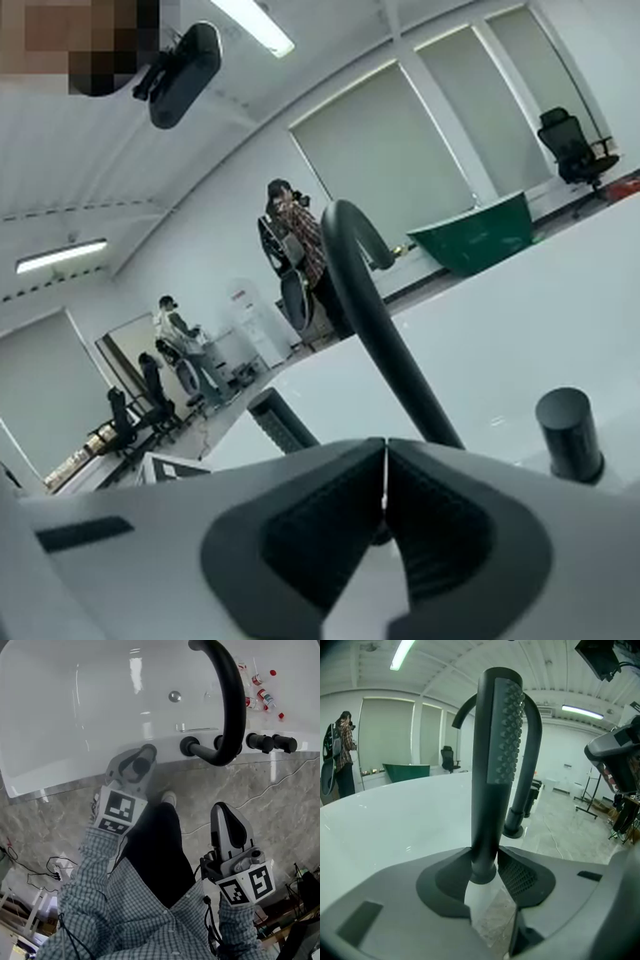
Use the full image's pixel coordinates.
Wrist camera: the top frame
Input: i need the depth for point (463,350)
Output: Looks like 78.6cm.
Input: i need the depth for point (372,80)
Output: Looks like 265.2cm.
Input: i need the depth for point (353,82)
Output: Looks like 266.0cm.
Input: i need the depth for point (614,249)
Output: Looks like 52.8cm.
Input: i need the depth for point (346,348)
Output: Looks like 94.5cm.
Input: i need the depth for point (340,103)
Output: Looks like 287.4cm.
